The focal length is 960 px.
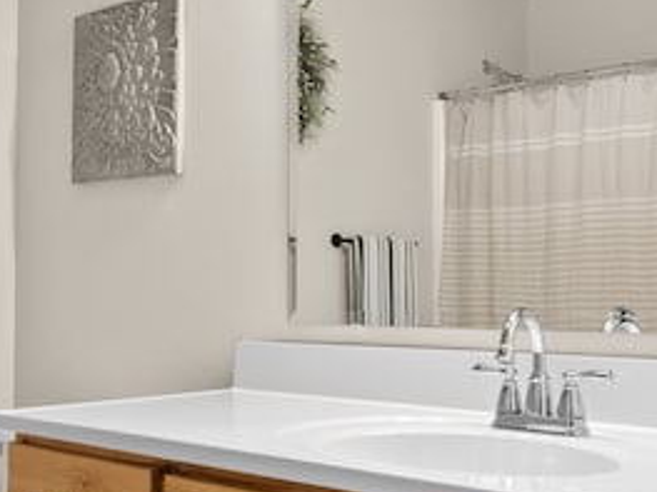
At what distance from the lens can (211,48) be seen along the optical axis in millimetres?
2172

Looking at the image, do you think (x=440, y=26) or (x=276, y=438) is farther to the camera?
(x=440, y=26)

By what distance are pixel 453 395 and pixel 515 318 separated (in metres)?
0.24

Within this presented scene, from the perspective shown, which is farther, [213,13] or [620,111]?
[213,13]

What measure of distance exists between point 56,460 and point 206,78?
100cm

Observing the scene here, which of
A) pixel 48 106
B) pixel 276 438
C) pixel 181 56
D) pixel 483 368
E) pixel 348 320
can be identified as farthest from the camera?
pixel 48 106

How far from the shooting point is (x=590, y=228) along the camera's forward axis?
1563 millimetres

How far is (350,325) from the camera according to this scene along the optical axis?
6.16 feet

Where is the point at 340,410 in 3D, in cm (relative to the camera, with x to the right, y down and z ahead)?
(2, 29, 169)

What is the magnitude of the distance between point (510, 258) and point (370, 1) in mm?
588

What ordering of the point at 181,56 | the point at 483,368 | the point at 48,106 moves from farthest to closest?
1. the point at 48,106
2. the point at 181,56
3. the point at 483,368

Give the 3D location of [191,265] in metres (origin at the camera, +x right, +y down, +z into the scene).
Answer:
(-0.31, 0.05, 2.19)

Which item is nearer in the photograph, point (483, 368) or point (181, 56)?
point (483, 368)

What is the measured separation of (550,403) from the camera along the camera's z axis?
1.45m

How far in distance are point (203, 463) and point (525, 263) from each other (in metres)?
0.68

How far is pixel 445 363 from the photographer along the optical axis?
1678 millimetres

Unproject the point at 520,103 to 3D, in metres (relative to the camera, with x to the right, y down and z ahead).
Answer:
(0.33, -0.24, 1.65)

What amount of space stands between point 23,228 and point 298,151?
41.6 inches

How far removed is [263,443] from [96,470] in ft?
1.00

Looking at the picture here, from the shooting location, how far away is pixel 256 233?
2.06 m

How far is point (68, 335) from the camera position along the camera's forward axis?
8.20ft

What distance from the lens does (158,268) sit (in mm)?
2264

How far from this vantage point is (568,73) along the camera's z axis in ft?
5.26
